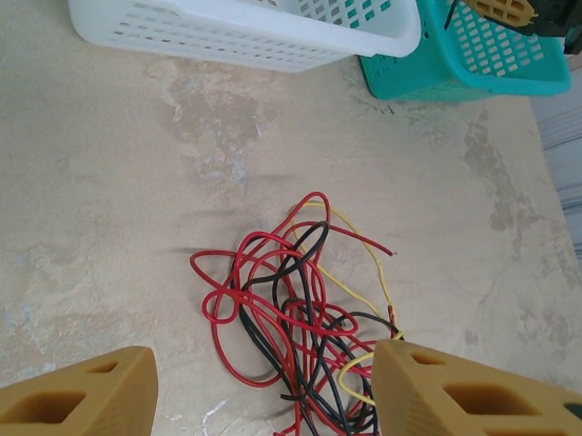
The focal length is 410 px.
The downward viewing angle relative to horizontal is 51°.
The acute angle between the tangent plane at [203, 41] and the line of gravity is 18°.
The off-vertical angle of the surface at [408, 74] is 17°.
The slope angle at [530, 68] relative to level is 83°.
